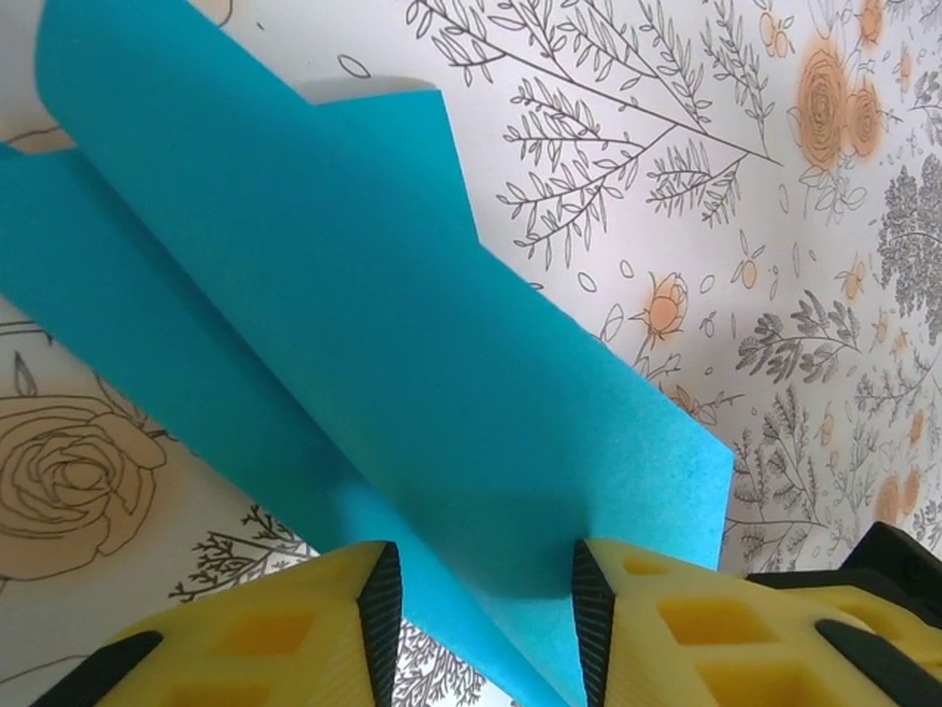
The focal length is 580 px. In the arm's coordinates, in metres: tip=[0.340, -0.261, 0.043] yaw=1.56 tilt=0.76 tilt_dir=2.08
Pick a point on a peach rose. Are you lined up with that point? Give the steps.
Peach rose: at (77, 464)
Where the gripper would land, going straight down: (481, 561)
Error right in the image ≈ -0.052 m
Error up in the image ≈ 0.021 m
Image right, in the arm's axes = (cos(yaw), sin(yaw)) = (cos(1.56), sin(1.56)) = (0.011, 1.000)
Image up, in the arm's axes = (-sin(yaw), cos(yaw)) = (-1.000, 0.011)
Move = error right · image right + error up · image up = -0.052 · (0.011, 1.000) + 0.021 · (-1.000, 0.011) = (-0.022, -0.052) m
New position = tip + move = (0.340, -0.261) + (-0.022, -0.052) = (0.318, -0.313) m
Distance to move = √((-0.022)² + (-0.052)²) = 0.056 m
Lined up (within 0.02 m)? 0.056 ≥ 0.02, so no
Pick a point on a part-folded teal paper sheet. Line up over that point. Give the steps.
Part-folded teal paper sheet: at (364, 383)
Where the gripper would land, going straight down: (481, 561)
Error right in the image ≈ -0.016 m
Error up in the image ≈ 0.031 m
Image right, in the arm's axes = (cos(yaw), sin(yaw)) = (cos(1.56), sin(1.56)) = (0.011, 1.000)
Image up, in the arm's axes = (-sin(yaw), cos(yaw)) = (-1.000, 0.011)
Move = error right · image right + error up · image up = -0.016 · (0.011, 1.000) + 0.031 · (-1.000, 0.011) = (-0.031, -0.016) m
New position = tip + move = (0.340, -0.261) + (-0.031, -0.016) = (0.309, -0.277) m
Distance to move = √((-0.031)² + (-0.016)²) = 0.035 m
Already lined up (within 0.02 m)? 0.035 ≥ 0.02, so no
